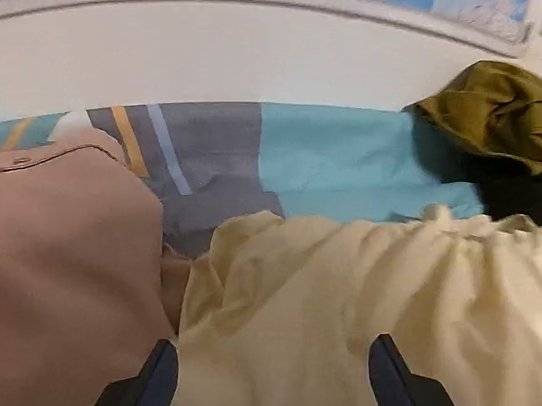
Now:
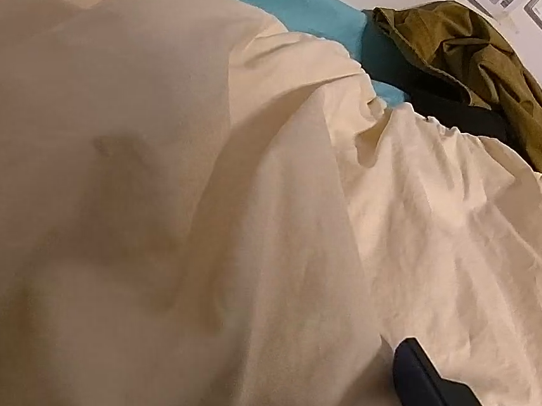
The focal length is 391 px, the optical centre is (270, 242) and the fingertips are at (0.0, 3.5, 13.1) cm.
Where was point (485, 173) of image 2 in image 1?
out of view
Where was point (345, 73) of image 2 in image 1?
[444, 254]
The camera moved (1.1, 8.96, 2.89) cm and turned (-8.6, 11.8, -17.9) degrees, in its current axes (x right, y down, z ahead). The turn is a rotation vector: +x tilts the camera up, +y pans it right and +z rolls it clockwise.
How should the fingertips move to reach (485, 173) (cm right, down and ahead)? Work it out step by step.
Same point in image 1: out of view, so can't triangulate
Depth by eye: about 21.1 cm
Right of the camera: about 13.2 cm
Down from the camera: about -4.2 cm
Offset = (right, down, depth) - fingertips = (13.2, -4.2, 21.1) - (0.0, 3.5, 13.1) = (13.2, -7.7, 8.0) cm
If I closed now, would that point be between the fingertips? no
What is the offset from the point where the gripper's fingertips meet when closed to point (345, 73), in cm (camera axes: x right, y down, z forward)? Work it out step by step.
Same point in image 1: (444, 254)
Lens distortion: too large to triangulate
Depth by eye: about 18.2 cm
Right of the camera: about 3.8 cm
Down from the camera: about -8.5 cm
Offset = (right, down, depth) - fingertips = (3.8, -8.5, 18.2) - (0.0, 3.5, 13.1) = (3.8, -12.0, 5.1) cm
If I closed now, would that point be between the fingertips? no
